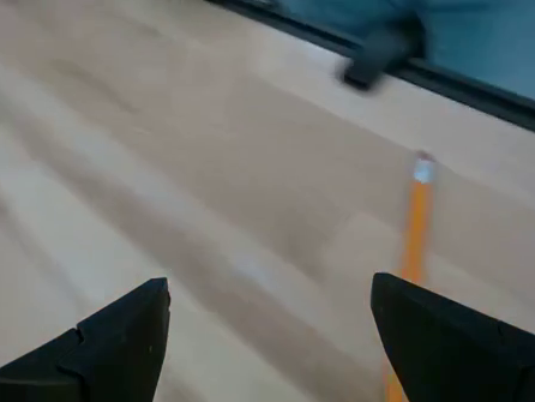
the orange pencil seen at (x=419, y=210) lateral position vs fingertips: right 3.5 inches
the orange pencil seen at (x=419, y=210) approach-axis distance ahead of gripper: 3.8 inches
